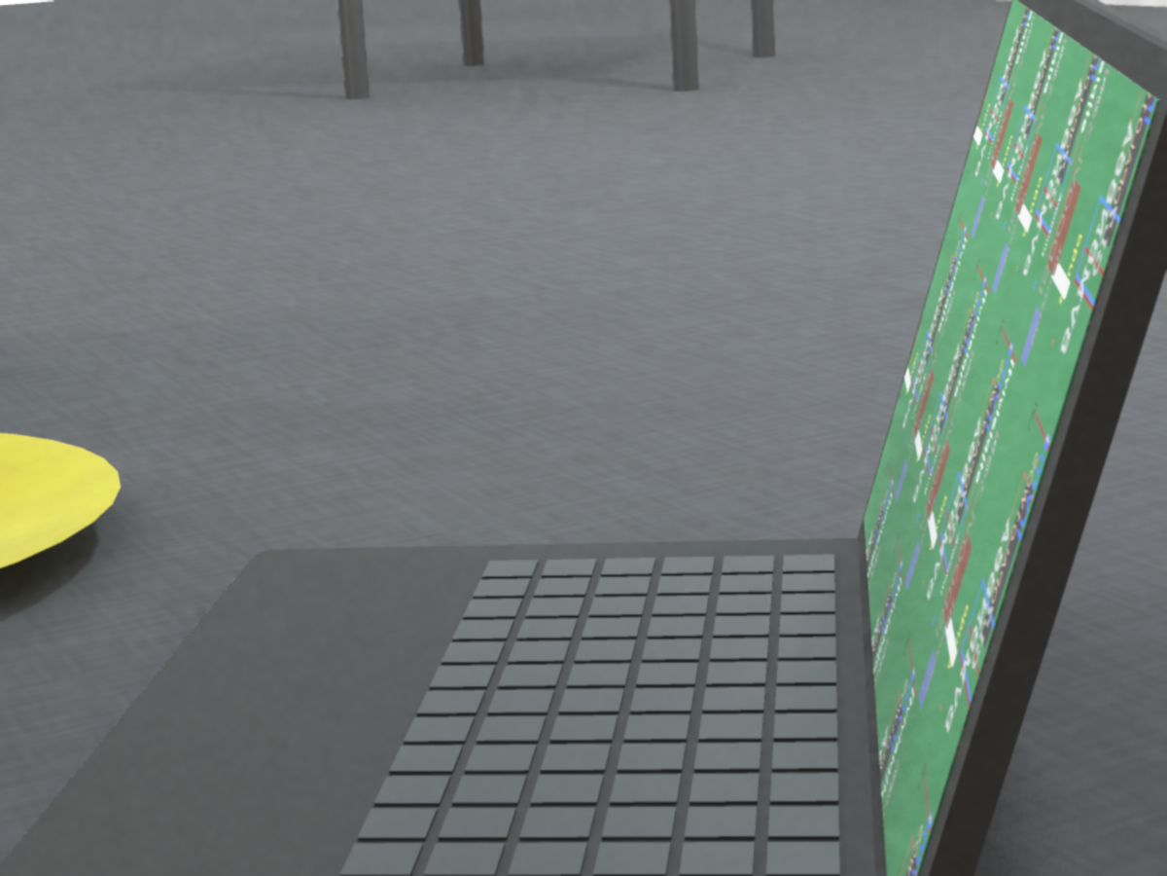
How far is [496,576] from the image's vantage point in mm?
680

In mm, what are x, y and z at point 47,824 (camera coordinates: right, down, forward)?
(-129, 93, 517)

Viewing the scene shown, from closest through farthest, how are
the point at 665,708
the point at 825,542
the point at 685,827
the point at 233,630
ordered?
the point at 685,827 → the point at 665,708 → the point at 233,630 → the point at 825,542

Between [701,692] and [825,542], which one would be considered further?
[825,542]

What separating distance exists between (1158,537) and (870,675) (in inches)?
7.71

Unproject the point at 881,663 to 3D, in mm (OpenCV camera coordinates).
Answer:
(76, 58, 549)

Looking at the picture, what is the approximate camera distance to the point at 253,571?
0.702 m

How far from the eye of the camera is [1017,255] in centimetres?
49.2

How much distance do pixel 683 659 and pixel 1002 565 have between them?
8.10 inches

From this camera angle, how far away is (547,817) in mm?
504

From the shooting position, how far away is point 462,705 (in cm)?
57.5

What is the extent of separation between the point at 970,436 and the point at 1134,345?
0.407 feet

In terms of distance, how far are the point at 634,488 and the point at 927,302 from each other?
18.2 centimetres

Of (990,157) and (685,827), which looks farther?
(990,157)

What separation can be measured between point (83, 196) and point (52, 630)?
1.085 meters

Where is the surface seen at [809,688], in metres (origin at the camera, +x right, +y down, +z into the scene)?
(0.060, 0.067, 0.573)

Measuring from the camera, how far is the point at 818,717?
55.3cm

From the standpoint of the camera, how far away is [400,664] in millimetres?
611

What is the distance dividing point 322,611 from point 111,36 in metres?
3.286

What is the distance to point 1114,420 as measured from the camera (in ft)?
1.229

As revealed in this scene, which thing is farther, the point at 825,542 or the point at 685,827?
the point at 825,542

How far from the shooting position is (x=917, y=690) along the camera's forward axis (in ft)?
1.552

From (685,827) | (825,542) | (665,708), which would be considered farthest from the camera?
(825,542)
